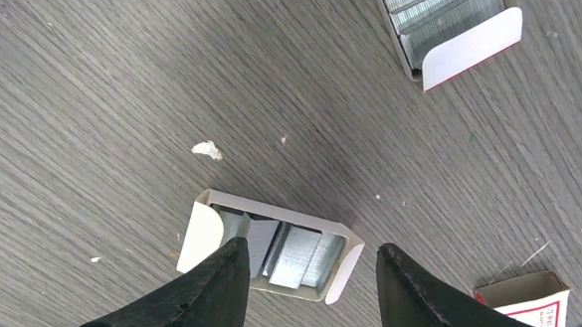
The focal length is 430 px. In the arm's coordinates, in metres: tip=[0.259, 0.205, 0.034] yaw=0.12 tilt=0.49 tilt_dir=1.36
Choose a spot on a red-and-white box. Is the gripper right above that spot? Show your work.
Red-and-white box: pixel (528, 297)
Going straight down, the gripper lands at: (306, 235)
Gap right in the image ≈ 0.099 m
Gap up in the image ≈ -0.040 m
Image right, in the arm's axes = (cos(yaw), sin(yaw)) = (cos(0.12), sin(0.12)) = (0.993, 0.120)
Image up, in the arm's axes = (-sin(yaw), cos(yaw)) = (-0.120, 0.993)
Move = gap right × image right + gap up × image up = 0.099 × (0.993, 0.120) + (-0.040) × (-0.120, 0.993) = (0.103, -0.028) m
New position = tip + move = (0.259, 0.205) + (0.103, -0.028) = (0.362, 0.177) m
Distance to move = √(0.103² + (-0.028)²) = 0.107 m
Lined up (within 0.02 m)? 0.107 ≥ 0.02, so no
